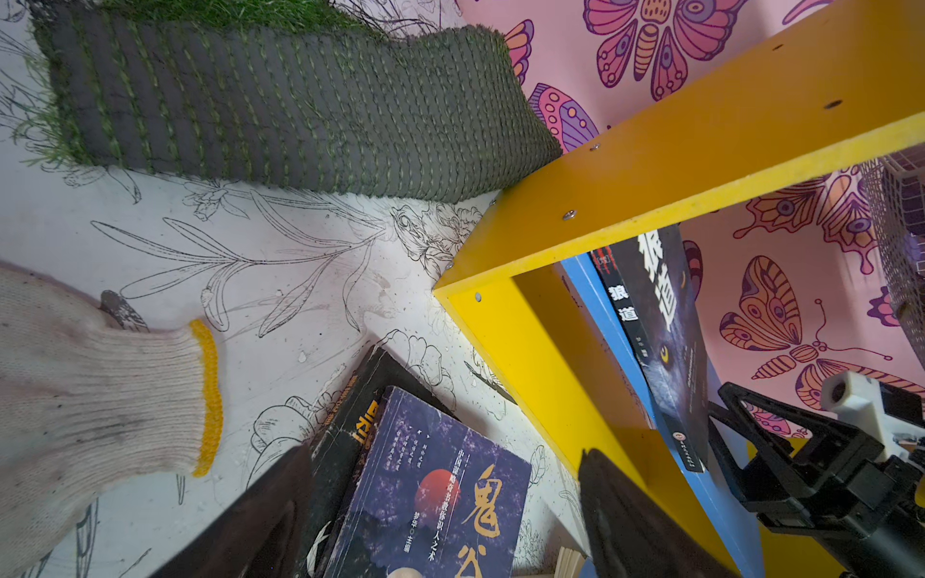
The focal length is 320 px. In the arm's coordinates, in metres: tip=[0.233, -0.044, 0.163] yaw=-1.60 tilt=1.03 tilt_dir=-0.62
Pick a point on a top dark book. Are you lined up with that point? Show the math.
Top dark book: pixel (338, 442)
Spot straight below the gripper: (267, 434)
Offset right in the image ≈ 0.041 m
Offset up in the image ≈ -0.007 m
Image right, in the arm's axes = (cos(yaw), sin(yaw)) = (cos(-1.60), sin(-1.60)) = (-0.029, -1.000)
Image up, in the arm's axes = (-sin(yaw), cos(yaw)) = (1.000, -0.029)
Move = offset right · image right + offset up · image up = 0.041 · (-0.029, -1.000) + (-0.007) · (1.000, -0.029) = (-0.008, -0.041) m
New position = tip + move = (0.233, -0.044) + (-0.008, -0.041) = (0.225, -0.085) m
Distance to move = √((-0.008)² + (-0.041)²) = 0.042 m
Lined up (within 0.02 m)? 0.042 ≥ 0.02, so no
